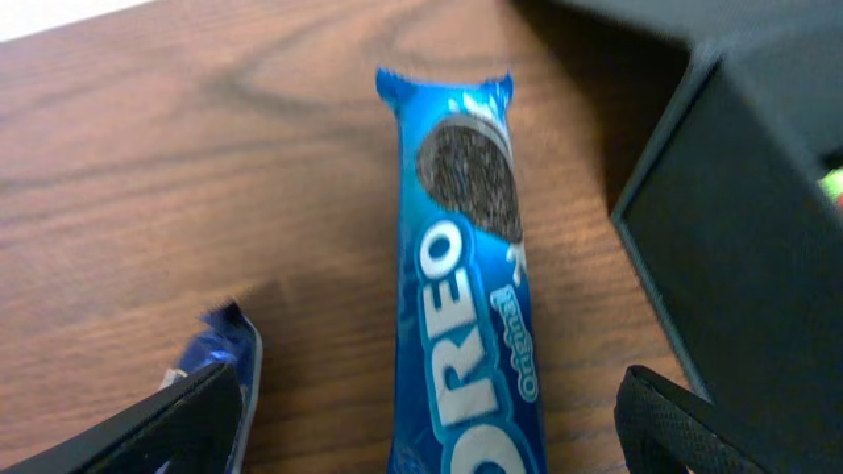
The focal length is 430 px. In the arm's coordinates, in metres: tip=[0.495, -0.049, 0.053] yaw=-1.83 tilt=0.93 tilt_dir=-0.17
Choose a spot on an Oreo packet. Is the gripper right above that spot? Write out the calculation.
Oreo packet: pixel (469, 429)
Spot straight below the gripper: (429, 397)
Error right in the image ≈ 0.010 m
Error up in the image ≈ -0.007 m
Image right, in the arm's axes = (cos(yaw), sin(yaw)) = (cos(-1.83), sin(-1.83)) = (-0.256, -0.967)
Image up, in the arm's axes = (-sin(yaw), cos(yaw)) = (0.967, -0.256)
Move = error right × image right + error up × image up = 0.010 × (-0.256, -0.967) + (-0.007) × (0.967, -0.256) = (-0.009, -0.008) m
Goal = tip + move = (0.495, -0.049) + (-0.009, -0.008) = (0.486, -0.057) m
Length of the move = √((-0.009)² + (-0.008)²) = 0.012 m
Lined up (within 0.02 m)? 0.012 < 0.02, so yes
